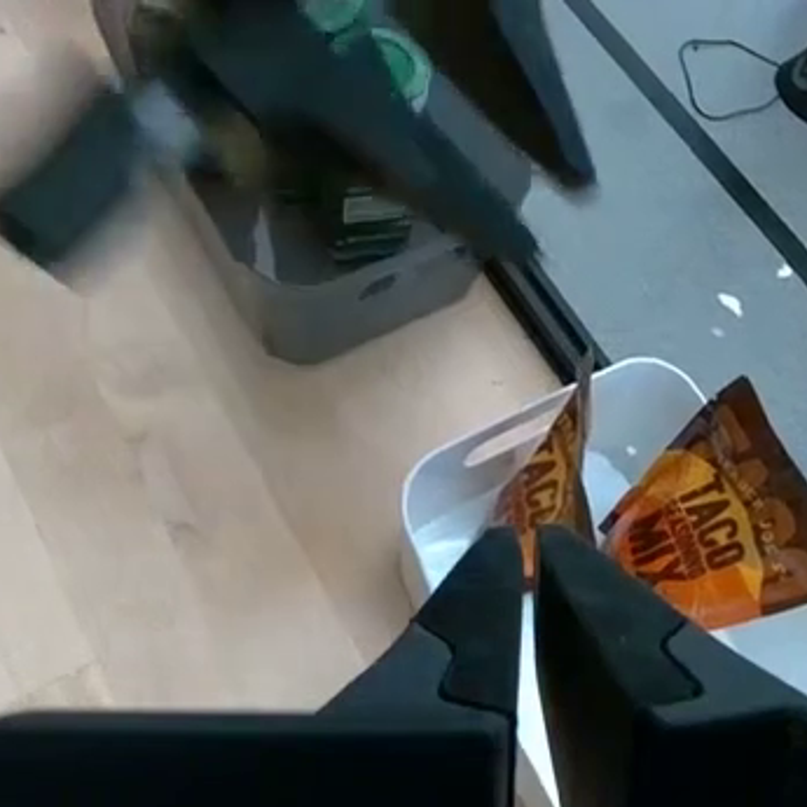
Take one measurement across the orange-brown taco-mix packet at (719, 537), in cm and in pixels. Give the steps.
Actual span ≈ 7.2 cm
Edges: (669, 450), (763, 614)
Span in pixels = √((763 − 669)² + (614 − 450)²) = 189 px
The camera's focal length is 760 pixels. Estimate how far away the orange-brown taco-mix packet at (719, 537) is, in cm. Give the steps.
Distance = focal length × actual span / span in pixels = 760 × 7.2 / 189 = 29.0 cm
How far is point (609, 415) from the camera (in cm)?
34.3
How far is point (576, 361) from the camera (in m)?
0.385
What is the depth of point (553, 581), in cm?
8.7
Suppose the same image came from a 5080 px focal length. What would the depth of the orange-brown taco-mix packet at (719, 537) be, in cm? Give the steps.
Distance = focal length × actual span / span in pixels = 5080 × 7.2 / 189 = 193.5 cm
